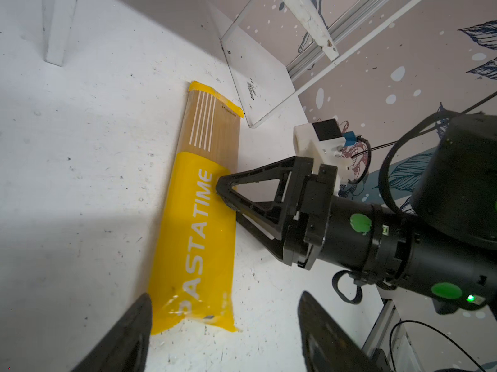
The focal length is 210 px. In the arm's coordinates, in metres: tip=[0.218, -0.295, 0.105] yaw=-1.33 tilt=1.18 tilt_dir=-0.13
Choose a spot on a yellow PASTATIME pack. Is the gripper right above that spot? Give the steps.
Yellow PASTATIME pack: at (193, 264)
Going straight down, the gripper lands at: (134, 312)
Offset right in the image ~ 0.032 m
Offset up in the image ~ 0.032 m
Image right, in the arm's axes = (cos(yaw), sin(yaw)) = (cos(-1.33), sin(-1.33)) = (0.238, -0.971)
Image up, in the arm's axes = (-sin(yaw), cos(yaw)) = (0.971, 0.238)
Move = offset right * image right + offset up * image up = 0.032 * (0.238, -0.971) + 0.032 * (0.971, 0.238) = (0.039, -0.023) m
Goal = tip + move = (0.218, -0.295) + (0.039, -0.023) = (0.257, -0.318) m
Distance to move = sqrt(0.039**2 + (-0.023)**2) = 0.045 m
Lined up (within 0.02 m)? 0.045 >= 0.02, so no
